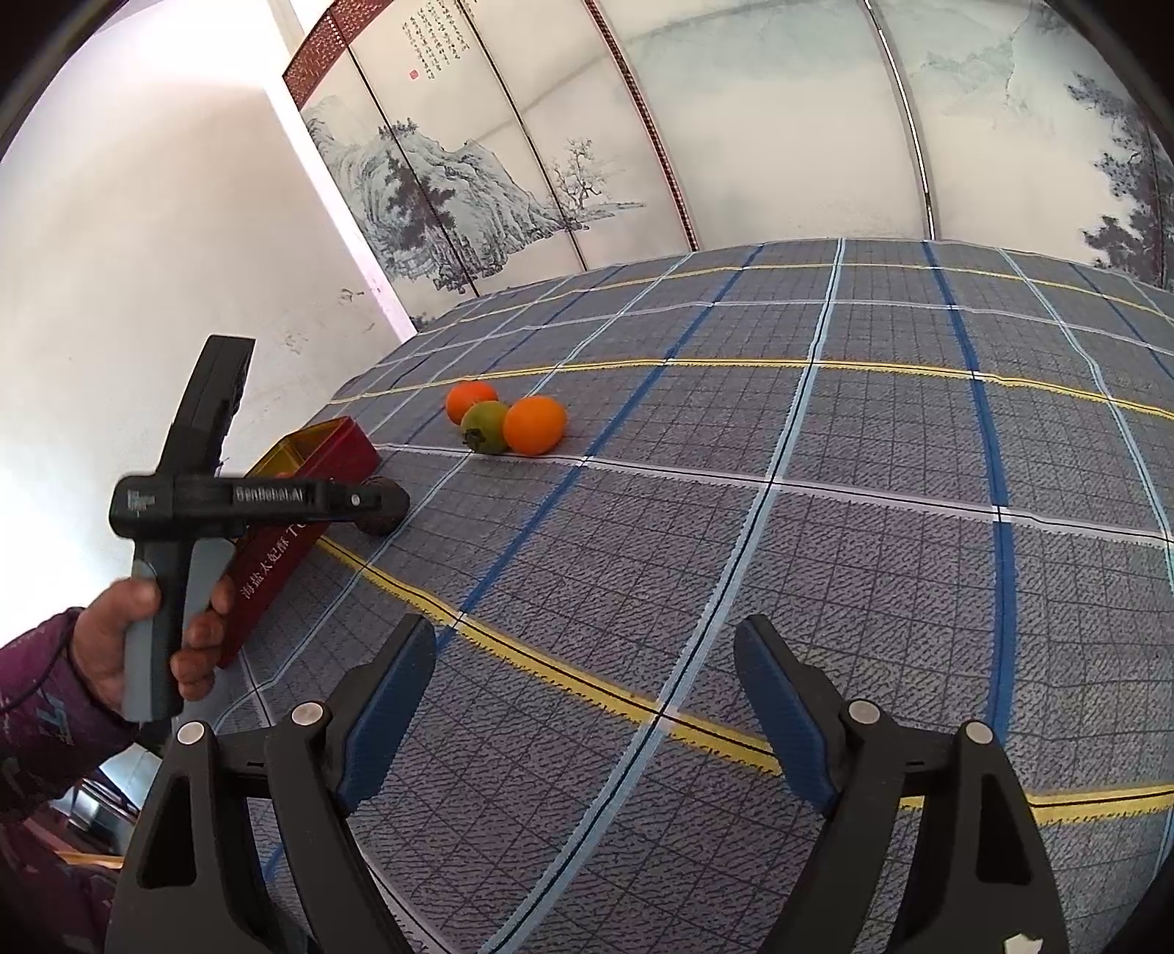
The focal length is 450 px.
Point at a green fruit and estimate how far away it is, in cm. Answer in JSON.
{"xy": [483, 422], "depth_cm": 27.8}
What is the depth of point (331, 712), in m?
0.069
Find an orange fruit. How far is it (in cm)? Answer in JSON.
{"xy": [536, 422], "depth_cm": 26.0}
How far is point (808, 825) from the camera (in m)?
0.086
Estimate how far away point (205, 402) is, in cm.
16.2
